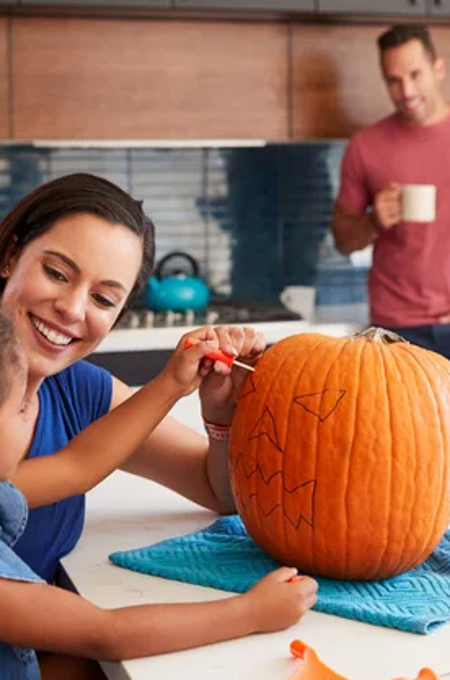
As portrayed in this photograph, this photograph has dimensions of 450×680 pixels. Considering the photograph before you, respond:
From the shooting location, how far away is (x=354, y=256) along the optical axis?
15.1ft

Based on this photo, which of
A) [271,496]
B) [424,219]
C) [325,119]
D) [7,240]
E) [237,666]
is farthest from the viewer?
[325,119]

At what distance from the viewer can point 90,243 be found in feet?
4.95

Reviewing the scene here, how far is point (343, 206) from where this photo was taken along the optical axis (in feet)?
12.8

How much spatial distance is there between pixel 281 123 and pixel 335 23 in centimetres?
40

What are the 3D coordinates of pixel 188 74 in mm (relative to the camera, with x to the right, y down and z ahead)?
(-124, -898, 4111)

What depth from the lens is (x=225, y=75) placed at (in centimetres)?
414

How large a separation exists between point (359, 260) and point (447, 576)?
3328 millimetres

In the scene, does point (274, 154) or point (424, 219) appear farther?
point (274, 154)

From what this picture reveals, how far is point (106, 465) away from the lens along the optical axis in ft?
4.76

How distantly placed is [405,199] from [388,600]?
2.47 metres

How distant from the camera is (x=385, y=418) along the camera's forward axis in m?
1.28

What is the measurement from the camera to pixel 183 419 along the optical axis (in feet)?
6.88

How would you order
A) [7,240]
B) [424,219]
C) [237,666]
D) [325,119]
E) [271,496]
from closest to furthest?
[237,666]
[271,496]
[7,240]
[424,219]
[325,119]

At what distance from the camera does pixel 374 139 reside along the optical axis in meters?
3.86

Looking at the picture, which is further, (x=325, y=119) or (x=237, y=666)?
(x=325, y=119)

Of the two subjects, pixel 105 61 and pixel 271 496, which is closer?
pixel 271 496

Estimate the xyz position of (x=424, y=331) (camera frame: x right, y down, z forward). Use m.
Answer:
(0.61, -0.03, 3.76)

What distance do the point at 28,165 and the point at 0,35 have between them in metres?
0.52

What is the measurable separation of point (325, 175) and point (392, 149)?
2.60ft

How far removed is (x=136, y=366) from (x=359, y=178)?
3.02 feet

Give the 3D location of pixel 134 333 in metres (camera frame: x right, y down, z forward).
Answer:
(-0.29, -0.02, 3.87)

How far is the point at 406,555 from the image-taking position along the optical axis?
1.32 meters
